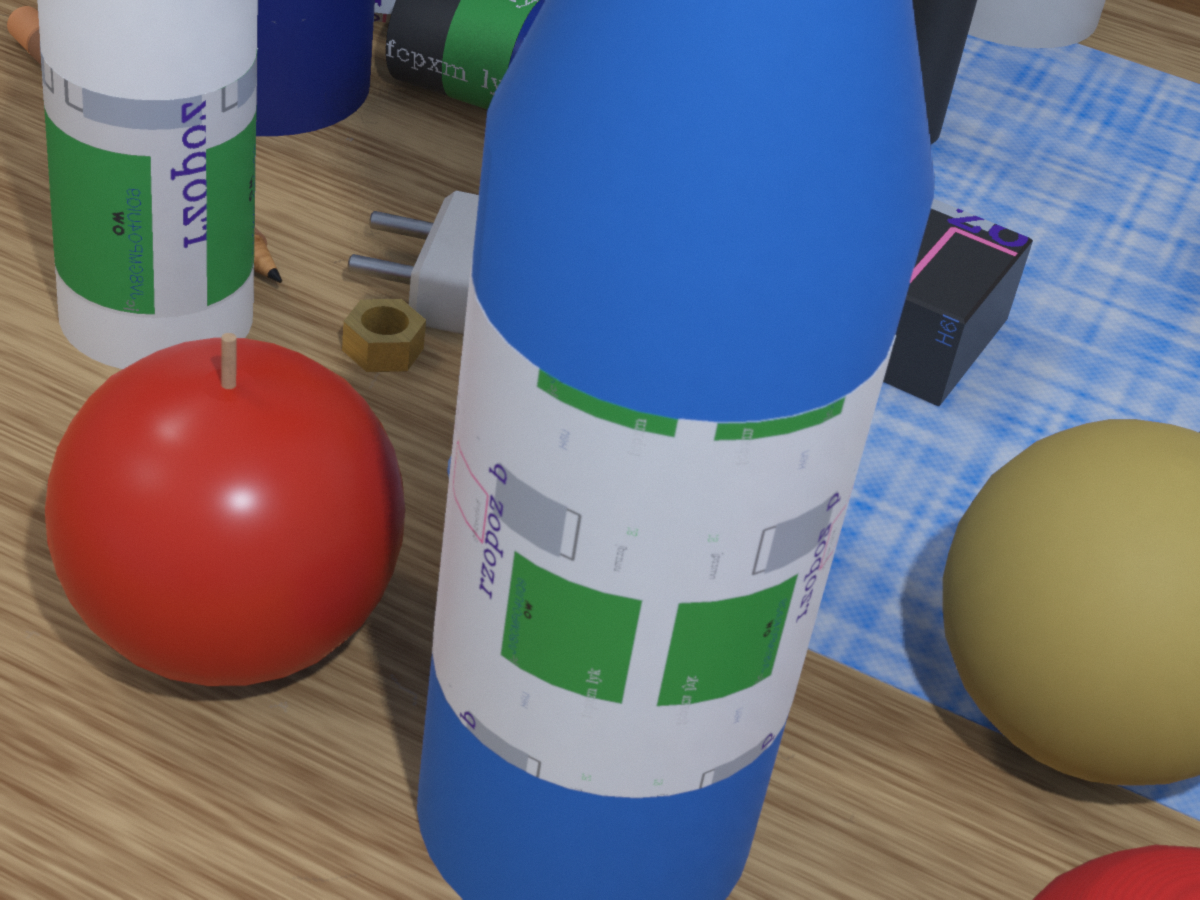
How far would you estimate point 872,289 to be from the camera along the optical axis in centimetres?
24.5

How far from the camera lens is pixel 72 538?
327 mm

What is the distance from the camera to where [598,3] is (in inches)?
9.10

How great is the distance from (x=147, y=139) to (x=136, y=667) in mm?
105

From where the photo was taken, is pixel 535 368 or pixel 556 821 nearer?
pixel 535 368

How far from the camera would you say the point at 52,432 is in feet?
1.322

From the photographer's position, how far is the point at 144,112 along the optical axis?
1.246 ft

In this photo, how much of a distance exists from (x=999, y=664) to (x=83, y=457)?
0.161m

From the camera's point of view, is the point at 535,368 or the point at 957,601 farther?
the point at 957,601

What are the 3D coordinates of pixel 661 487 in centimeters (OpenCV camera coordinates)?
(0.8, 0.5, 25.6)

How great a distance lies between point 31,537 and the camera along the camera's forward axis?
1.243 ft

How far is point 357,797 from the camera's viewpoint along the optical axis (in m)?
0.341

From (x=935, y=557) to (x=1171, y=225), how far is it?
0.539 feet

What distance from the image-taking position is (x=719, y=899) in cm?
33.1

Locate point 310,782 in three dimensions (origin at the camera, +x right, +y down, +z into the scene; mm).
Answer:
(-51, 59, 342)

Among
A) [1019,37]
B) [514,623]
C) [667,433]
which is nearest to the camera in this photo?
[667,433]

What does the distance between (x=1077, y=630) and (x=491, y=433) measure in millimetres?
116

